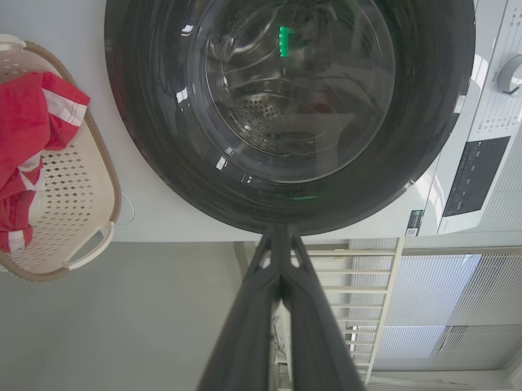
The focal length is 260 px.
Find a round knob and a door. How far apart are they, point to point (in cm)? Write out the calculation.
Round knob: at (516, 75), depth ≈ 36.4 cm
Door: at (149, 136), depth ≈ 39.9 cm
Gap across the image ≈ 54.7 cm
Depth gap = 39.9 − 36.4 = 3.5 cm
Total distance = √(gap across the image² + depth gap²) = √(54.7² + 3.5²) = 54.8 cm
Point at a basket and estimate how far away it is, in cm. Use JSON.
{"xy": [90, 180], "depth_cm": 47.7}
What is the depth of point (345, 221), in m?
0.468
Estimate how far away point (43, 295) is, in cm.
47.6
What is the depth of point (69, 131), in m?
0.407
